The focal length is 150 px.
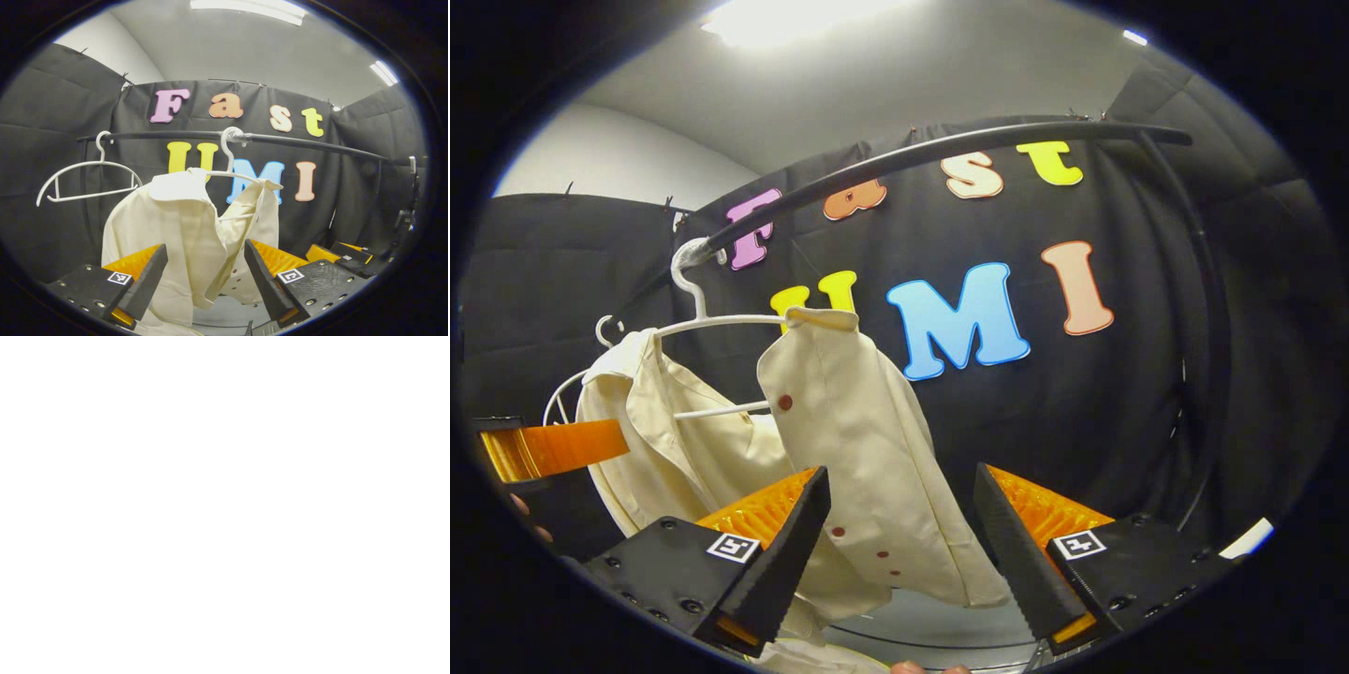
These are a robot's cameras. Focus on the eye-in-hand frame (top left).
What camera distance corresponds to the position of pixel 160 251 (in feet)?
0.398

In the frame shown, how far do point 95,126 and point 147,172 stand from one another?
1.866 feet

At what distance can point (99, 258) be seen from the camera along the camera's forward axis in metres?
0.579

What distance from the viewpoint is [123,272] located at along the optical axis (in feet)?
0.215

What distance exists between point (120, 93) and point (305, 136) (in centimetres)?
151.7

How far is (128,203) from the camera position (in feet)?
0.562

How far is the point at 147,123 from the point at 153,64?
179.0 cm

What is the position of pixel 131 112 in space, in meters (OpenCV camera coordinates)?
(-0.695, -0.503, 0.919)

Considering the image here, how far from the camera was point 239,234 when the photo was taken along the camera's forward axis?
324 millimetres

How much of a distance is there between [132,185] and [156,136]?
0.945 feet

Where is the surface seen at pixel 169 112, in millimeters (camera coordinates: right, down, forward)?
(-381, -468, 959)

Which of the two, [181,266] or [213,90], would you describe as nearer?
[181,266]

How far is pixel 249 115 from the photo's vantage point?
36.36 inches

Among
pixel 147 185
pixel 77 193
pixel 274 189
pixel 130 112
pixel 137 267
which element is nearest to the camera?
pixel 137 267

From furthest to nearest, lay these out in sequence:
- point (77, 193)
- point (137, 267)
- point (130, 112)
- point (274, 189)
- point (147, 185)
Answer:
point (130, 112) > point (77, 193) > point (274, 189) > point (147, 185) > point (137, 267)

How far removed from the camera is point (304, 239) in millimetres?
788

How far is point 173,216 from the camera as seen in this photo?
200 millimetres

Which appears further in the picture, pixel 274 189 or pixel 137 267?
pixel 274 189

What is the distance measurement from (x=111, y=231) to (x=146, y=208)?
0.242 feet

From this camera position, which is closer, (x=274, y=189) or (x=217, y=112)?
(x=274, y=189)

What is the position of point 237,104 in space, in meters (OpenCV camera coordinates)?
(0.107, -0.515, 0.971)

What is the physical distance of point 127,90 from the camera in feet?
3.028

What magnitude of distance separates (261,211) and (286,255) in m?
0.226
